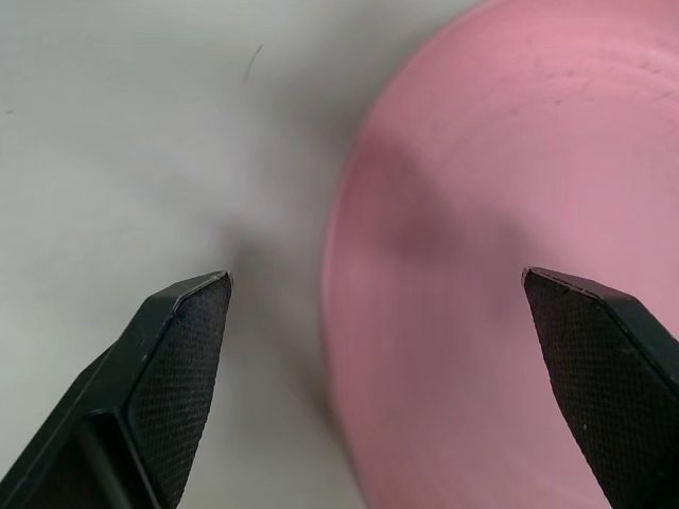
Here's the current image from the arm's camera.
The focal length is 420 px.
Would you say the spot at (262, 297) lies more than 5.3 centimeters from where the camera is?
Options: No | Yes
Yes
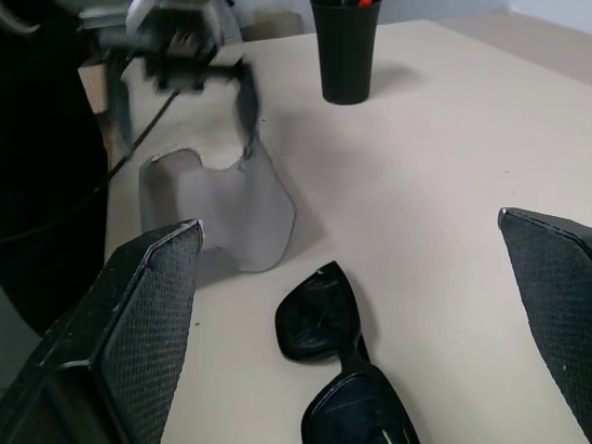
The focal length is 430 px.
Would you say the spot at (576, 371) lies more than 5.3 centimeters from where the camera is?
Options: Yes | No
Yes
